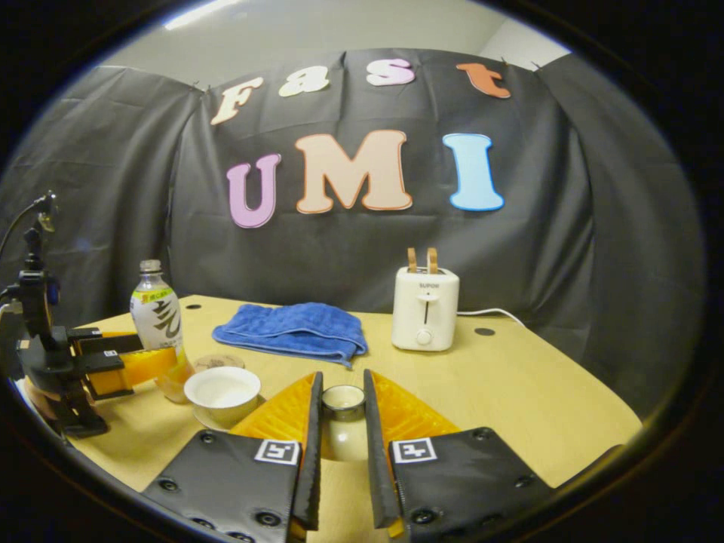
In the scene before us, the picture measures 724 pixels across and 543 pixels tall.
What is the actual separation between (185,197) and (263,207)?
1.372ft

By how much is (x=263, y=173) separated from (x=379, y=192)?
430mm

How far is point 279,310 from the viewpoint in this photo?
543 millimetres

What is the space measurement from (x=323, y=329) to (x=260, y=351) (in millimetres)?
137

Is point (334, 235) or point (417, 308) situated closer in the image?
point (417, 308)

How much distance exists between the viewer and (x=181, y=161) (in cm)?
76.3

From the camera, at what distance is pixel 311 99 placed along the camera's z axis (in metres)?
0.667

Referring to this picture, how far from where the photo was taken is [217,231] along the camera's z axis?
807mm

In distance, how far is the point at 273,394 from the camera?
286 mm

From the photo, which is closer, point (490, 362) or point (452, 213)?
point (490, 362)

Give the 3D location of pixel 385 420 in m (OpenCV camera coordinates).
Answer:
(0.011, 0.073, 0.086)

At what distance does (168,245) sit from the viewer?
0.824 metres

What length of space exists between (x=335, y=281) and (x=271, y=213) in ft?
1.150

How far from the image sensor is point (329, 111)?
0.661 m

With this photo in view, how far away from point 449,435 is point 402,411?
0.109ft

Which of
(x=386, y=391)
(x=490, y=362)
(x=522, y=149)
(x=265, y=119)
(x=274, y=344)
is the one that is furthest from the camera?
(x=265, y=119)

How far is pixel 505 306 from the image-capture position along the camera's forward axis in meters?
0.592

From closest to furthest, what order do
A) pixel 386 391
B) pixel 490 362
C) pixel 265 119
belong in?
1. pixel 386 391
2. pixel 490 362
3. pixel 265 119

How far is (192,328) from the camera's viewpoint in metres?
0.486

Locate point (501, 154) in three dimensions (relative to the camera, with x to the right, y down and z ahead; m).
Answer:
(0.412, -0.385, 0.541)

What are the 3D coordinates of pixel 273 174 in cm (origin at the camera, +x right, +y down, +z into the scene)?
(-30.3, -38.8, 74.2)

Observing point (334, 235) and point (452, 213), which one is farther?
point (334, 235)

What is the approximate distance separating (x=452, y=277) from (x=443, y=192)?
357 millimetres
